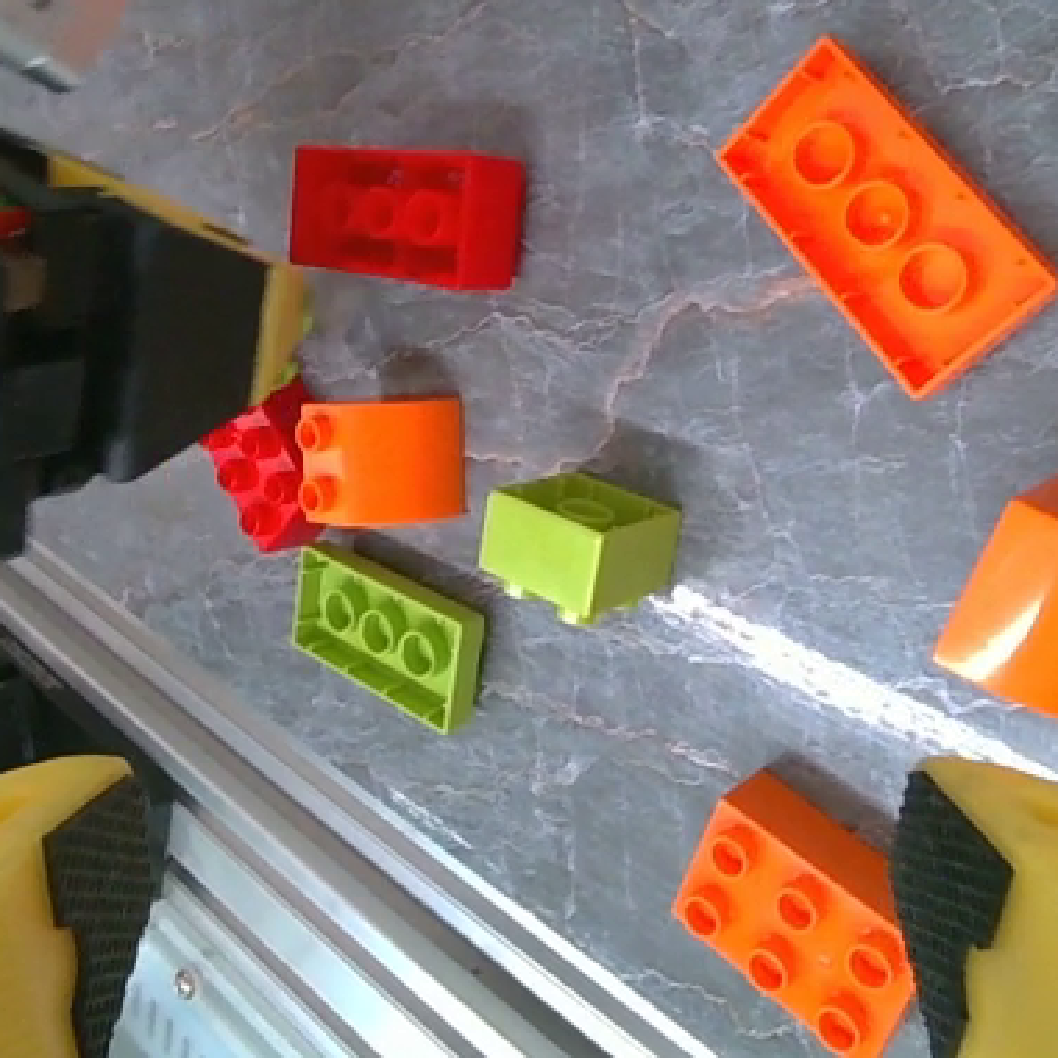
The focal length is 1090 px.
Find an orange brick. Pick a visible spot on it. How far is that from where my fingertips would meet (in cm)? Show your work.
Where the fingertips would meet: pixel (519, 806), depth ~ 9.3 cm
Orange brick: pixel (789, 909), depth ~ 21.5 cm
Forward = object depth - fingertip depth = 21.5 - 9.3 = 12.2 cm
Right of the fingertips ~ 5.4 cm
Down from the fingertips ~ 6.6 cm
Straight-line distance = sqrt(forward**2 + right**2 + down**2) = sqrt(12.2**2 + 5.4**2 + 6.6**2) = 14.9 cm
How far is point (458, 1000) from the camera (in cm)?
30.6
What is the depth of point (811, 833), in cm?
22.2
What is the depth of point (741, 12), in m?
0.230
